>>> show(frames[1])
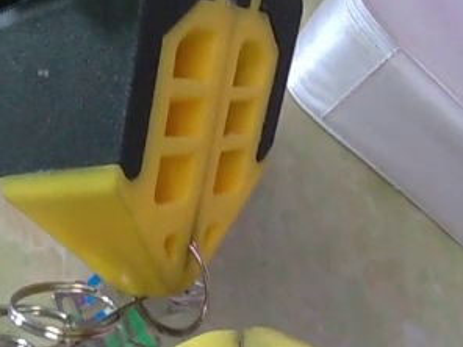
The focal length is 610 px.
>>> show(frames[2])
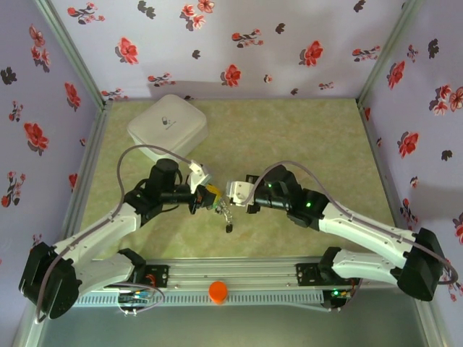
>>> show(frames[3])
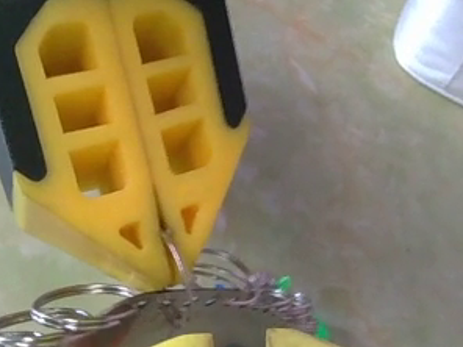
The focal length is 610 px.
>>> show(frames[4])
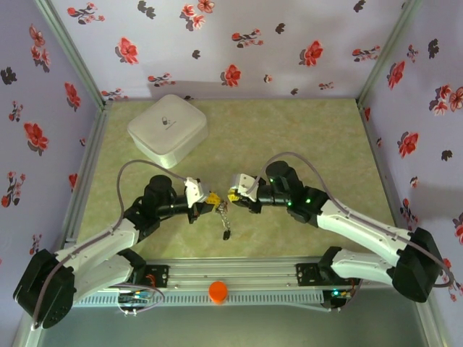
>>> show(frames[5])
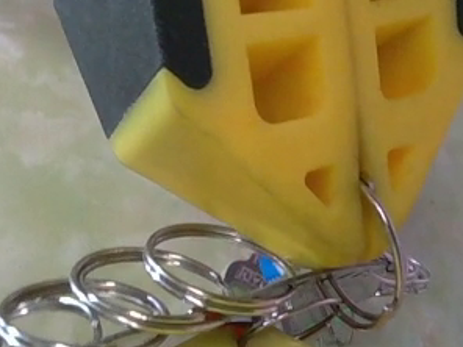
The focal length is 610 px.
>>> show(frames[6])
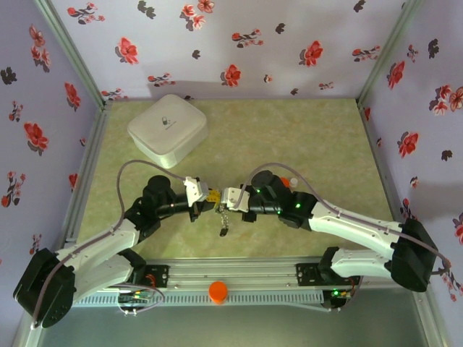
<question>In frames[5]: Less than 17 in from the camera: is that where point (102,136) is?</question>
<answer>Yes</answer>
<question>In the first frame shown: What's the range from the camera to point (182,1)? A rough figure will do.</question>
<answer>Approximately 4 in</answer>
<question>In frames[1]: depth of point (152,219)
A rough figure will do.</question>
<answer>Approximately 5 in</answer>
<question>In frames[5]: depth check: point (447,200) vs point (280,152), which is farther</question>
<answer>Point (447,200)</answer>
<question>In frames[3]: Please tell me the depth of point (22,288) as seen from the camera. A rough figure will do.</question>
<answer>Approximately 12 in</answer>
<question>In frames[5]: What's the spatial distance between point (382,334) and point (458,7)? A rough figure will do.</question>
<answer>Approximately 9 in</answer>
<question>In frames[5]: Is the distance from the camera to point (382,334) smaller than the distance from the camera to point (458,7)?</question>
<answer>No</answer>
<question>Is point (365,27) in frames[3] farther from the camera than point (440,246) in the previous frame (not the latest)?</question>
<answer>Yes</answer>
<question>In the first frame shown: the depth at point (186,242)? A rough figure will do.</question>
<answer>Approximately 5 in</answer>
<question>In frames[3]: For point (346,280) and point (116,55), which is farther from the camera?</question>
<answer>Point (346,280)</answer>
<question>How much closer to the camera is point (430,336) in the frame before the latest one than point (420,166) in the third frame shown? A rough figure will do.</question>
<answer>3 in</answer>
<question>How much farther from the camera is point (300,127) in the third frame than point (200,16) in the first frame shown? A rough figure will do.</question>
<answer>11 in</answer>
